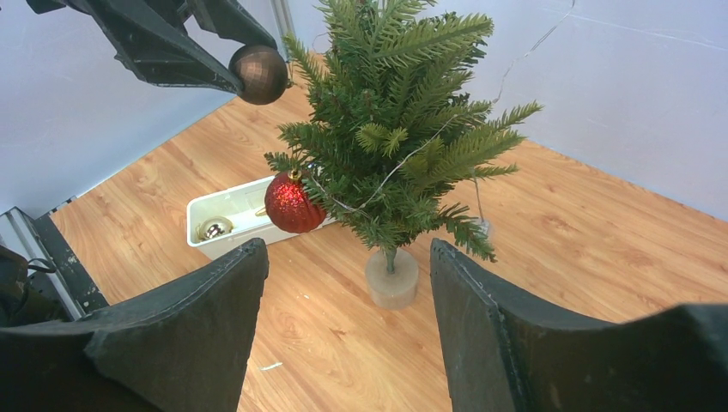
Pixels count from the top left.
Query: From this photo, how wide is the brown ball (centimetres)?
Result: 3.7cm
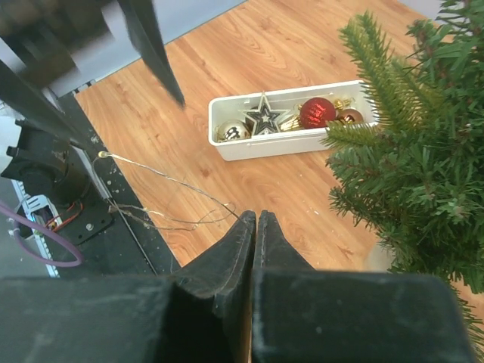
Query: From this photo, how wide is the shiny red bauble (centimetres)?
Result: 5.6cm
